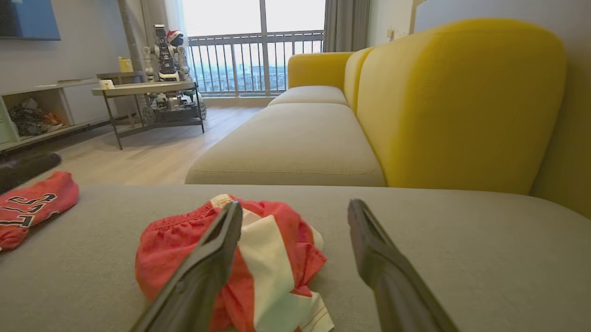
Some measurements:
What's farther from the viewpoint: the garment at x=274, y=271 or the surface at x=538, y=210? the surface at x=538, y=210
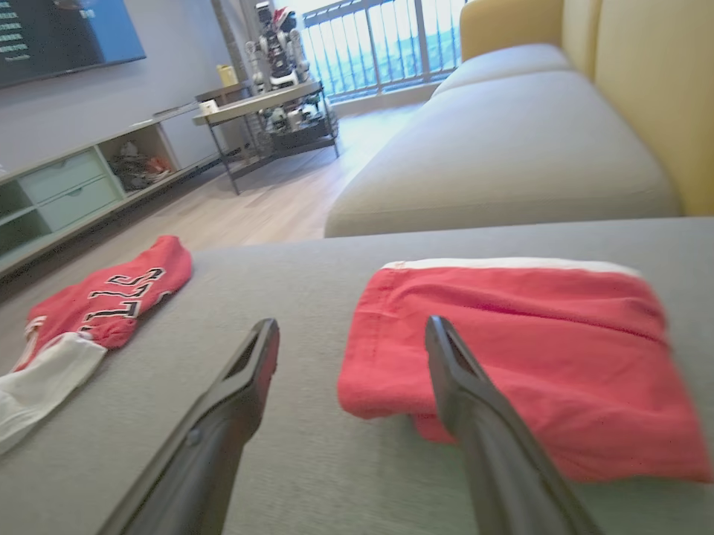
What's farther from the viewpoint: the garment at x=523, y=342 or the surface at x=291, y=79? the surface at x=291, y=79
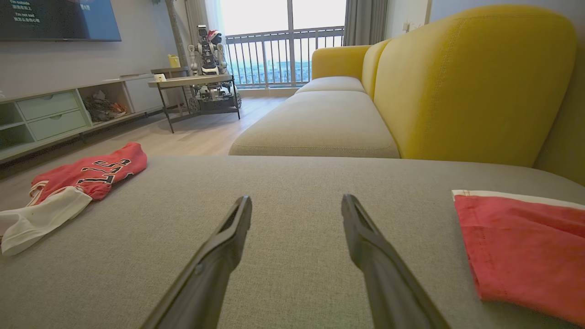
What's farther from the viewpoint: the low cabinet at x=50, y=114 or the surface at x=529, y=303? the low cabinet at x=50, y=114
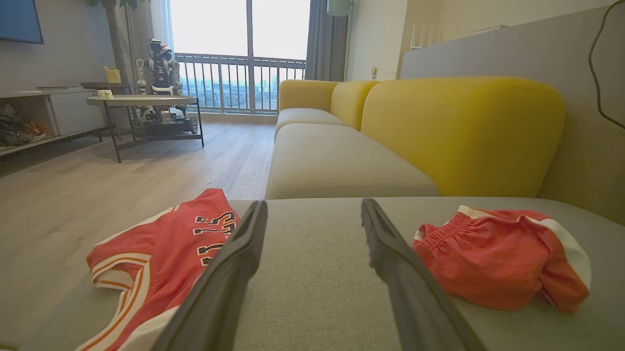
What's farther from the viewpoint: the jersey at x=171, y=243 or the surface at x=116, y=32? the surface at x=116, y=32
